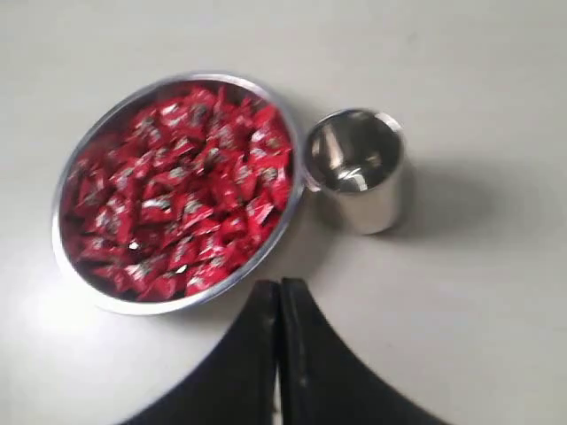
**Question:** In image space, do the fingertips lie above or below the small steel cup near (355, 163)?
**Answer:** Below.

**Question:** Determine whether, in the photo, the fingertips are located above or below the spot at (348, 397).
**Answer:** Above.

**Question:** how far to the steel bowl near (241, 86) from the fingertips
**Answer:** Approx. 30.6 cm.

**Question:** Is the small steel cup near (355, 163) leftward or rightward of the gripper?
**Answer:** Right.

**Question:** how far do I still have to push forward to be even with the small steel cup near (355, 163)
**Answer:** Approx. 20.8 cm.

